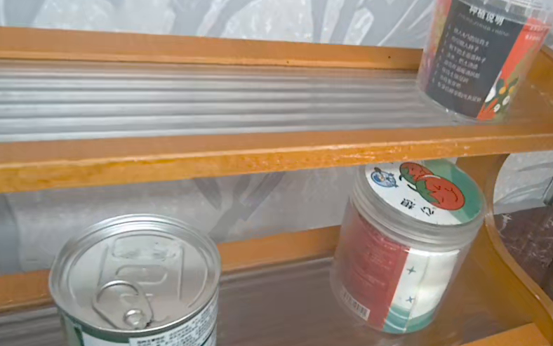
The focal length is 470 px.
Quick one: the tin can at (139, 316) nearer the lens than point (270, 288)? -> yes
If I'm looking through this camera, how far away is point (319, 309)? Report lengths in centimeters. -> around 30.7 cm
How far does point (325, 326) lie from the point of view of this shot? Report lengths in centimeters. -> around 29.6 cm
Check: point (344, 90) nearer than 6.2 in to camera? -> no
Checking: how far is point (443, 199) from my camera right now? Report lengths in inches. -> around 10.8 in
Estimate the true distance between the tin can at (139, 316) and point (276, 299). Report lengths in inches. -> around 4.5 in
